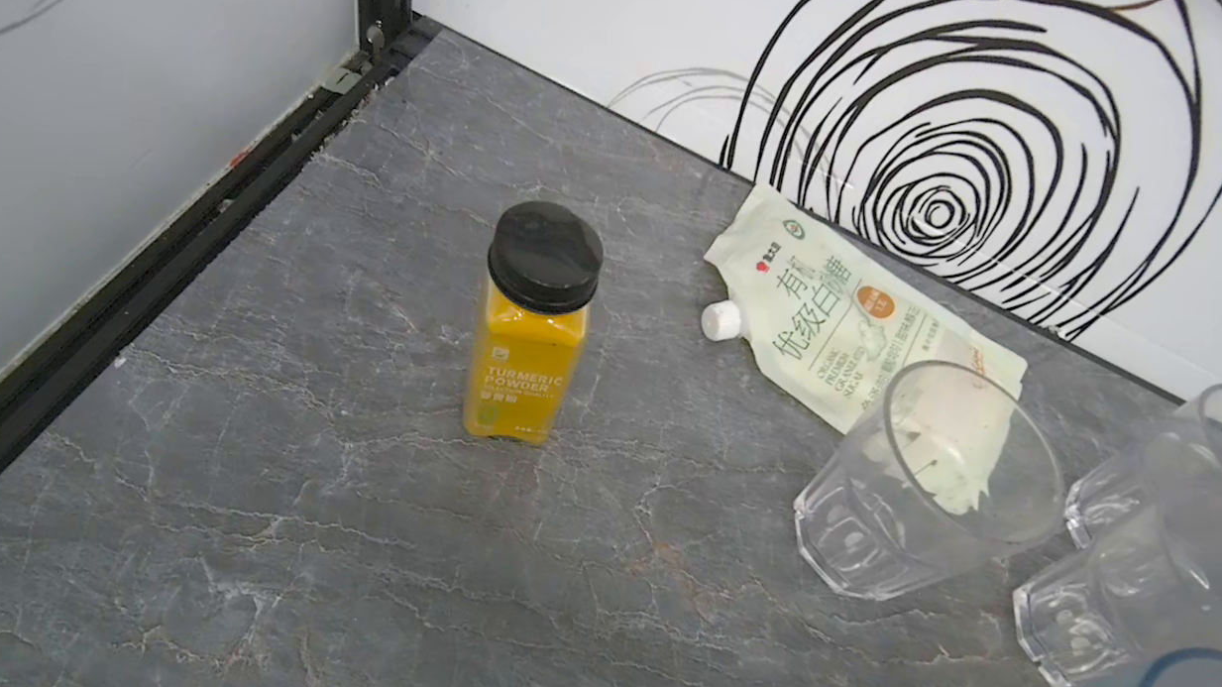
[INFO] max dimension of the yellow bottle (m): 0.104
[INFO] measured distance the white spouted pouch at x=833, y=324 to the yellow bottle at x=543, y=254 (m): 0.239
[INFO] farther item, the yellow bottle vs the white spouted pouch: white spouted pouch
[INFO] the yellow bottle breadth (m): 0.042
